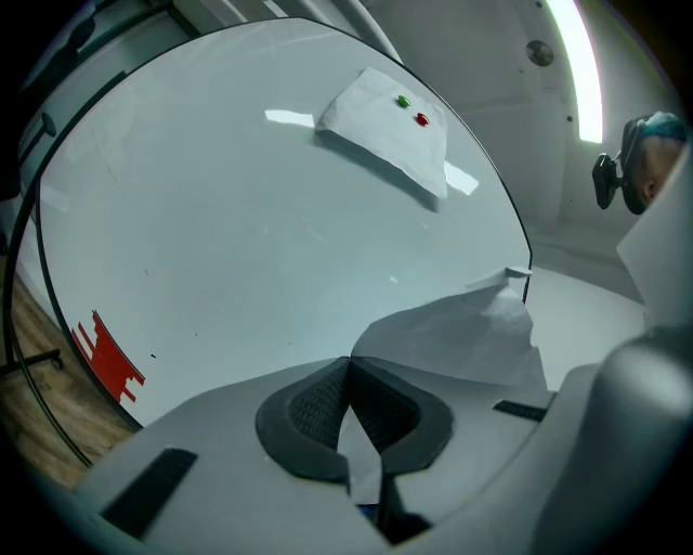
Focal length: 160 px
depth of pixel (x=305, y=301): 14.9 centimetres.
pixel (x=225, y=328)/pixel (x=330, y=172) farther from lens: Pixel (x=330, y=172).
pixel (x=263, y=286)/pixel (x=330, y=276) closer to camera: Pixel (x=263, y=286).
camera depth of pixel (x=335, y=317): 15.8 centimetres.
